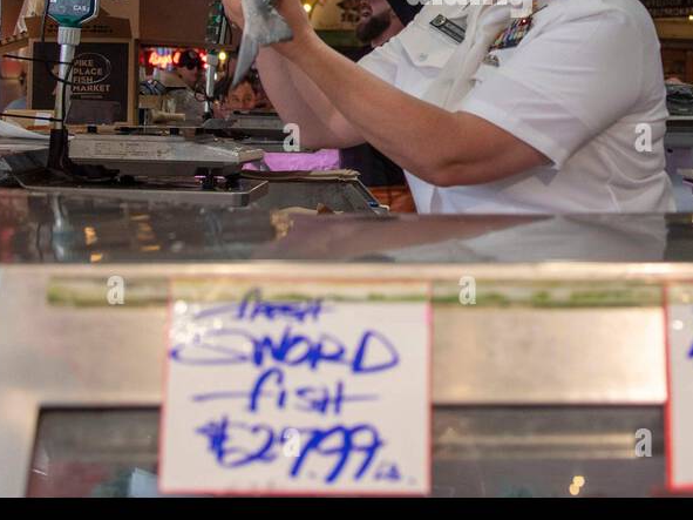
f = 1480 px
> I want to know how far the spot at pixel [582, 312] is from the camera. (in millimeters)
The depth is 1431 millimeters.
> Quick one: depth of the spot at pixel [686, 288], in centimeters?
About 143.6 centimeters from the camera.
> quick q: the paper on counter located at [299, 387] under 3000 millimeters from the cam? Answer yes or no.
yes
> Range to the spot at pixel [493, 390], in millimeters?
1418 millimeters from the camera.
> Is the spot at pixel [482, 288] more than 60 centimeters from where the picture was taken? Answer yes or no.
yes
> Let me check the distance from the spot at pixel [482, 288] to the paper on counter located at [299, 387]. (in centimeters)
Close to 19.9 centimeters.
